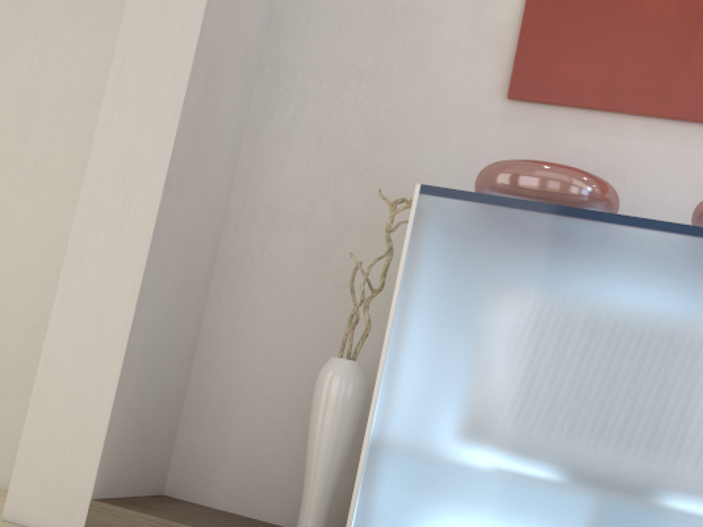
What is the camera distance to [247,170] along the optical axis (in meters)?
5.20

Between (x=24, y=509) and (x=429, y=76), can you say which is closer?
(x=24, y=509)

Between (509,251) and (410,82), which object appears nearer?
(509,251)

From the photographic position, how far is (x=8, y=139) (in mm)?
5540

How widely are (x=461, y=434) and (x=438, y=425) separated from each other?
9 cm

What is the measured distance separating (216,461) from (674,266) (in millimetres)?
2113

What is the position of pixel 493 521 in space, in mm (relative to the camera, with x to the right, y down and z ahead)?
(479, 875, 4047)

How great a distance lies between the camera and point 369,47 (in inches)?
203

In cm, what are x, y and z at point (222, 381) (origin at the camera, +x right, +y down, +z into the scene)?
(-56, 51, 507)

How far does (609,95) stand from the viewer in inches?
191

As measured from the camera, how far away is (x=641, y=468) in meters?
3.96

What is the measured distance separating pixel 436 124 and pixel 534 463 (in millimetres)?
1631

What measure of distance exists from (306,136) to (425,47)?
2.11ft

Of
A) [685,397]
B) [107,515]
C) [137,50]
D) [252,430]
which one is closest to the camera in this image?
[685,397]

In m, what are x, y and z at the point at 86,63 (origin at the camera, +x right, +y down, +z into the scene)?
(-1.28, -0.96, 5.51)

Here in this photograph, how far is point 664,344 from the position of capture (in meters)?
4.01

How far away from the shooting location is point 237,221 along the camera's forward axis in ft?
17.0

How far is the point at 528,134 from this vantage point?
493 cm

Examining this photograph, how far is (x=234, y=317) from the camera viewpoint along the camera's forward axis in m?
5.11

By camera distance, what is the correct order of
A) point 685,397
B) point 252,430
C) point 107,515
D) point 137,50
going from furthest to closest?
point 252,430 → point 137,50 → point 107,515 → point 685,397

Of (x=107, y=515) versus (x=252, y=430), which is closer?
(x=107, y=515)

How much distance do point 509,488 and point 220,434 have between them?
148 cm

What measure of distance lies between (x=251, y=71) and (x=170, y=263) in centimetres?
103
